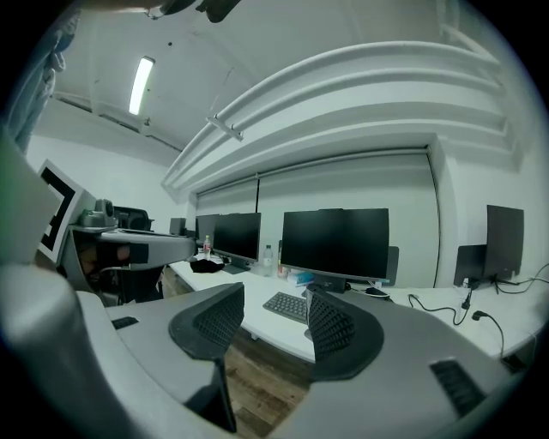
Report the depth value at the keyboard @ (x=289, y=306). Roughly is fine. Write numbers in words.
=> forty-four centimetres
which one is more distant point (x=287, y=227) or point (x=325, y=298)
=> point (x=287, y=227)
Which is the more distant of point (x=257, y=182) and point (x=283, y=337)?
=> point (x=257, y=182)
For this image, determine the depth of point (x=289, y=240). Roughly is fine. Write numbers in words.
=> seventy centimetres
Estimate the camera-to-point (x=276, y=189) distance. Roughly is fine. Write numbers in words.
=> one hundred thirty-eight centimetres
